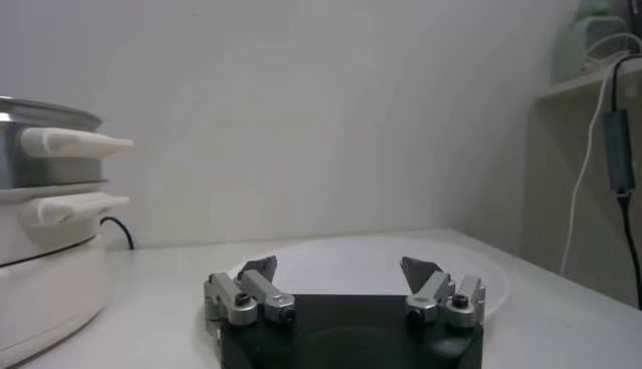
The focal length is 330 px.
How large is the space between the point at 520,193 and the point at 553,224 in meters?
0.120

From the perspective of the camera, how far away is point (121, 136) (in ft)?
2.144

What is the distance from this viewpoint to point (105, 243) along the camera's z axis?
66.7cm

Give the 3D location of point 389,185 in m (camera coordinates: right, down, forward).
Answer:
(0.144, -0.002, 0.727)

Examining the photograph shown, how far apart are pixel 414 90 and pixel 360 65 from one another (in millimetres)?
131

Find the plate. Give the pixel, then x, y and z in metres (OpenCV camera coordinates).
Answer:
(371, 263), at (0.071, 0.117, 0.499)

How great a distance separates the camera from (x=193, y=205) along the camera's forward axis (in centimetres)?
68.0

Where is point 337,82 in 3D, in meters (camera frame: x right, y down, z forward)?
(0.027, -0.217, 0.692)

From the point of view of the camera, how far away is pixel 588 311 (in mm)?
320

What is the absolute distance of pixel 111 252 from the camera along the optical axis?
2.159 ft

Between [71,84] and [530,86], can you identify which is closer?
[71,84]

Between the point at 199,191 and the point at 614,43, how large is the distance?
2.841 ft

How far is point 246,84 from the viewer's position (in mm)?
670

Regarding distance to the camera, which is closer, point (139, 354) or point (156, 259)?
point (139, 354)

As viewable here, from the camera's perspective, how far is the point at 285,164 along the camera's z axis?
695 mm

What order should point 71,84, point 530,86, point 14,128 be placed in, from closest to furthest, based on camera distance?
point 14,128
point 71,84
point 530,86

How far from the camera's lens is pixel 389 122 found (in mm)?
714

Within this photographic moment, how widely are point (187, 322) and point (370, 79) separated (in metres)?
0.568
